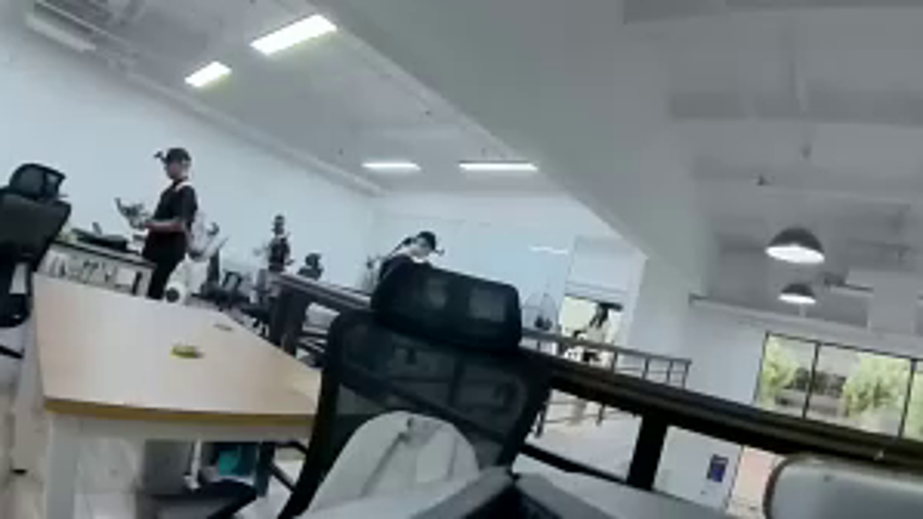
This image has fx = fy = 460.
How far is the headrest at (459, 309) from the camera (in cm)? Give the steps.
Real size ≈ 34.6 cm
Edges: (376, 290), (521, 324)
Size in the image = √((521 - 376)² + (324 - 290)²) = 149 px
Depth = focal length · real size / size in the image = 460 · 34.6 / 149 = 106.8 cm
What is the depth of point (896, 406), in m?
5.28
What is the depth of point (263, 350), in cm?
147.0
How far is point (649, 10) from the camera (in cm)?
329.3
